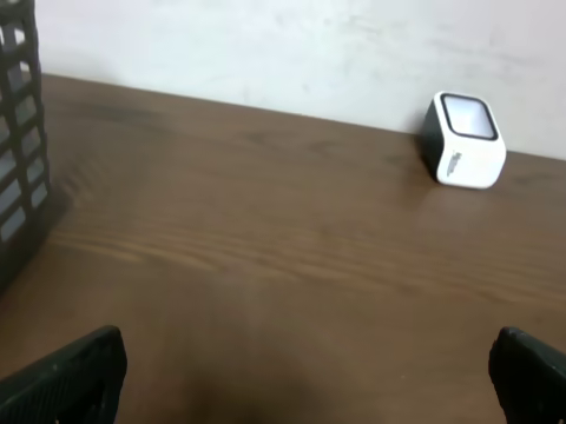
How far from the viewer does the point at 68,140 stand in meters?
0.452

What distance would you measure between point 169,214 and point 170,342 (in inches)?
5.53

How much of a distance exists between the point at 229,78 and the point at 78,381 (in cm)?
54.5

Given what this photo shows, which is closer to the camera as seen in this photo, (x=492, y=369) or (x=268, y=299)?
(x=492, y=369)

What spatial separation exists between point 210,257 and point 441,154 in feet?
1.027

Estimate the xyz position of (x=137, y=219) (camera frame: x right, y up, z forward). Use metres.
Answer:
(-0.135, -0.007, 0.364)

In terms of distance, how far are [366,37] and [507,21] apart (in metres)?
0.194

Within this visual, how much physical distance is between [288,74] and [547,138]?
436mm

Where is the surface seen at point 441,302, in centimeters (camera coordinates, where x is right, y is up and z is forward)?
(14.2, -8.1, 33.3)

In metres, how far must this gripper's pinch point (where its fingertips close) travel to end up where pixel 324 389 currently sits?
0.186

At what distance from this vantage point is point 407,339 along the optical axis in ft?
0.975

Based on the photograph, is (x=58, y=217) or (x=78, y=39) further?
(x=78, y=39)

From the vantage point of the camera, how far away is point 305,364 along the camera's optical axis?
0.886 feet

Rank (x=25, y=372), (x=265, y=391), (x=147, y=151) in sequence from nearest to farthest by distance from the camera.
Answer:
1. (x=25, y=372)
2. (x=265, y=391)
3. (x=147, y=151)

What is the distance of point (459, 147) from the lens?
46.3 cm

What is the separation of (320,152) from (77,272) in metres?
0.321

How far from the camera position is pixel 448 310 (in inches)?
12.85

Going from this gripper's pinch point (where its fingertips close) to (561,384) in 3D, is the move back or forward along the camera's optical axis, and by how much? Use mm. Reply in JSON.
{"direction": "back", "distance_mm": 31}

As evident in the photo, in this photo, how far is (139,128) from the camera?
496 millimetres

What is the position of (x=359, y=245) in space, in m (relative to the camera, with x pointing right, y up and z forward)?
(0.076, -0.033, 0.376)

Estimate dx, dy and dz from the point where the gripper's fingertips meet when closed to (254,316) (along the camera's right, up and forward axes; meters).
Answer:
(-0.026, -0.046, 0.201)

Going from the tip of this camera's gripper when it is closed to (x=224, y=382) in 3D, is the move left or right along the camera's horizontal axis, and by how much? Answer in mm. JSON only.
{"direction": "left", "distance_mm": 43}

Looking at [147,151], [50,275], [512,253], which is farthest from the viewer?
[147,151]

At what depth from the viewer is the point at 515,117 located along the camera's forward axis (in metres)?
0.582

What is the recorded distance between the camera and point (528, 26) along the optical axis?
507mm

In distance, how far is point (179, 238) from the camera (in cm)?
35.2

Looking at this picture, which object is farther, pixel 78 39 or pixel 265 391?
pixel 78 39
